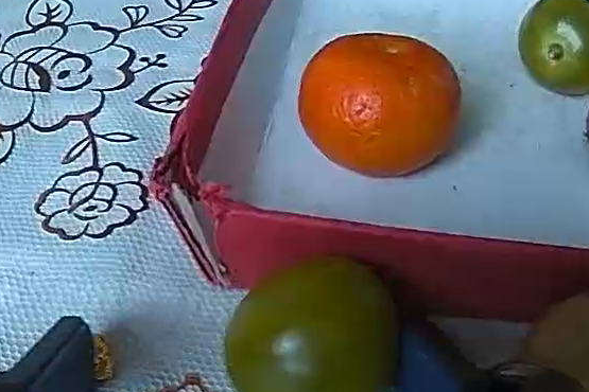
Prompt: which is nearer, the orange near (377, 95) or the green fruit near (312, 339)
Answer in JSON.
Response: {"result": "green fruit"}

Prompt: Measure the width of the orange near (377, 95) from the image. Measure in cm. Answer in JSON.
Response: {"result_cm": 4.3}

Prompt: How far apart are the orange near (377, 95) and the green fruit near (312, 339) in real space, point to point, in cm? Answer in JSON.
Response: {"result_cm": 7.8}

